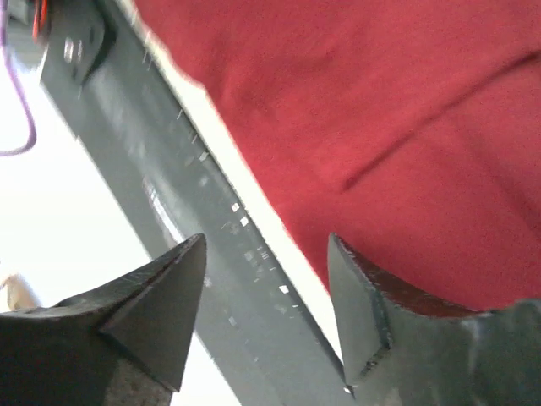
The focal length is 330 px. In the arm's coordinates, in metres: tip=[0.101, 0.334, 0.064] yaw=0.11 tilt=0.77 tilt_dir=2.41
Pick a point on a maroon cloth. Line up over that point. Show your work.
Maroon cloth: pixel (382, 118)
Spot straight below the gripper: (319, 208)
Gap right in the image ≈ 0.031 m
Gap up in the image ≈ 0.052 m
Image right, in the arm's axes = (cos(yaw), sin(yaw)) = (cos(0.11), sin(0.11)) = (0.994, 0.110)
Image up, in the arm's axes = (-sin(yaw), cos(yaw)) = (-0.110, 0.994)
Move = gap right · image right + gap up · image up = 0.031 · (0.994, 0.110) + 0.052 · (-0.110, 0.994) = (0.025, 0.055) m
Goal = tip + move = (0.101, 0.334) + (0.025, 0.055) = (0.126, 0.389) m
Length of the move = √(0.025² + 0.055²) = 0.060 m
Lined up to begin with (within 0.02 m)? 0.060 ≥ 0.02, so no
